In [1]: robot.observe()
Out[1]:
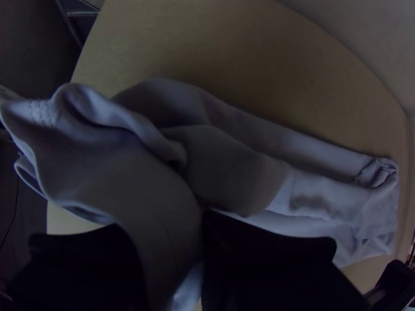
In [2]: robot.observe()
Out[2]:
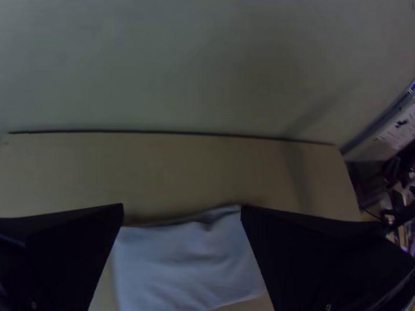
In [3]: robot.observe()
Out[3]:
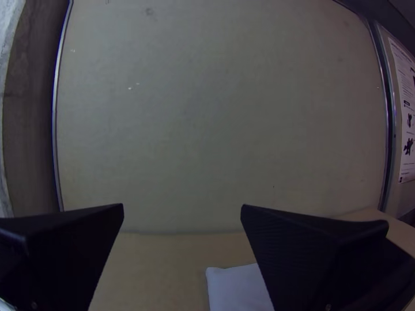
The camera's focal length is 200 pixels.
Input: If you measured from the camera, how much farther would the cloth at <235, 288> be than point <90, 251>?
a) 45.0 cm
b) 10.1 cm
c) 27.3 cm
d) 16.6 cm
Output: c
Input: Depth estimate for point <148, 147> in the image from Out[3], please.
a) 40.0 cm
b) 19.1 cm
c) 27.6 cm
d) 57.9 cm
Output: d
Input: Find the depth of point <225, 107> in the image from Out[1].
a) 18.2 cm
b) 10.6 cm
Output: a
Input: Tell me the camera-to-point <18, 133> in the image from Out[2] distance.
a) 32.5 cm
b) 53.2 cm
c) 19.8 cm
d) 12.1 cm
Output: a
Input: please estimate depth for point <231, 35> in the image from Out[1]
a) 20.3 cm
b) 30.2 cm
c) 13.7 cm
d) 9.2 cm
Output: a
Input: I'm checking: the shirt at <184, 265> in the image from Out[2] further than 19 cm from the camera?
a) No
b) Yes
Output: b
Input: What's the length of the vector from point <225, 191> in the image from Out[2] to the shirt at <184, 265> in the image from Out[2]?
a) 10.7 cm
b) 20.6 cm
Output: b
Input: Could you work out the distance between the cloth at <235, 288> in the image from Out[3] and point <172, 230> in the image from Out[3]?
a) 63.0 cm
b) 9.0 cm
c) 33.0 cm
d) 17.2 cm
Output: c
